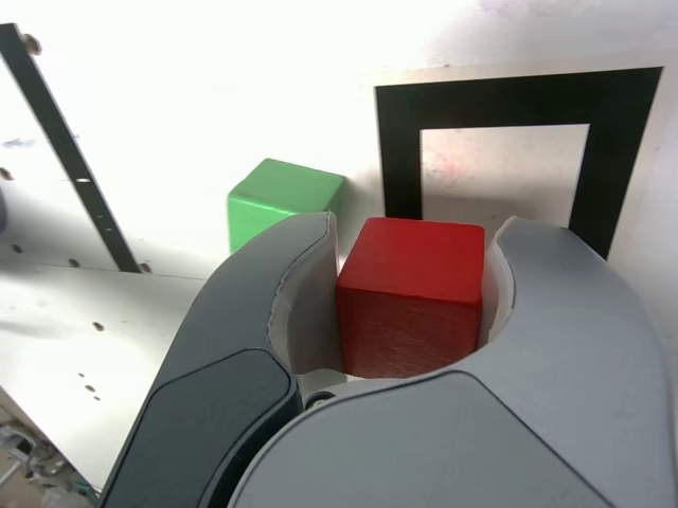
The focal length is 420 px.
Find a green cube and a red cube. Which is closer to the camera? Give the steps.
Green cube: pixel (284, 198), depth ~ 17.1 cm
Red cube: pixel (413, 291), depth ~ 10.9 cm
Depths: 10.9 < 17.1
Answer: red cube
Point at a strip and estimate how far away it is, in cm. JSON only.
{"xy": [66, 148], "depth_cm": 23.3}
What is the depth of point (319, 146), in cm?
18.8
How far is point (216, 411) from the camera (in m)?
0.066
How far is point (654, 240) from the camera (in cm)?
17.0
